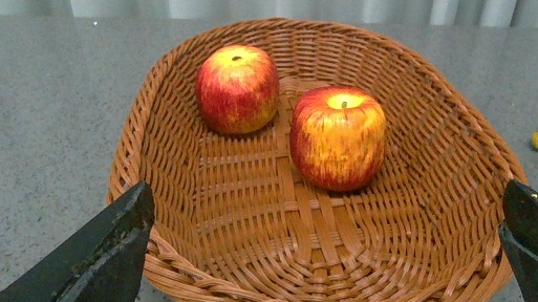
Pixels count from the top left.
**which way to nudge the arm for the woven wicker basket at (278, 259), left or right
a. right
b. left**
b

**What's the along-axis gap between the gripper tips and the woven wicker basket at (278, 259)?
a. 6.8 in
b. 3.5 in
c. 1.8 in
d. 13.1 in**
b

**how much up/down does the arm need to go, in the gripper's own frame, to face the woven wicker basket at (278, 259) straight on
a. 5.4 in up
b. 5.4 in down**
b

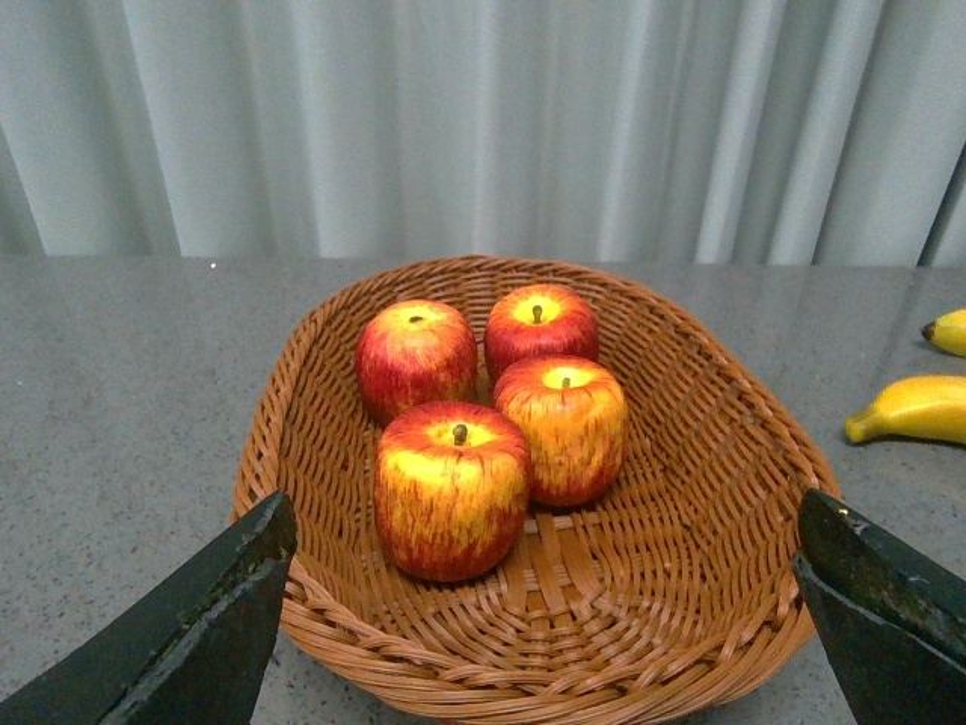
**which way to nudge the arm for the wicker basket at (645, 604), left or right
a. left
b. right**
b

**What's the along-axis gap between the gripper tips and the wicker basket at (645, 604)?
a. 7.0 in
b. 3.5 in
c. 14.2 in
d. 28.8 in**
b

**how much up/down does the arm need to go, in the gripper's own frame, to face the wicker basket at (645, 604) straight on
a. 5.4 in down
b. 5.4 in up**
a

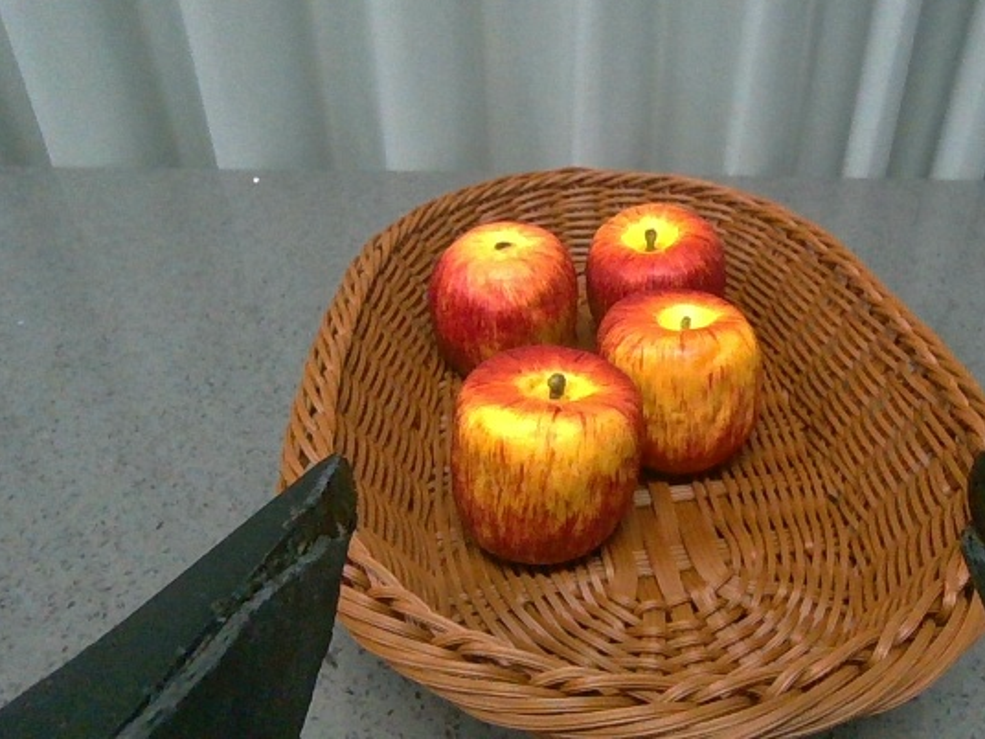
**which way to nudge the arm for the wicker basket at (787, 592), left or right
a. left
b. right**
b

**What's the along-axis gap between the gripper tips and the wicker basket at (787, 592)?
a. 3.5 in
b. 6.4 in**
a

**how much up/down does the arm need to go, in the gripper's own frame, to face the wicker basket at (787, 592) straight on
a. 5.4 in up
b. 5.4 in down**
b

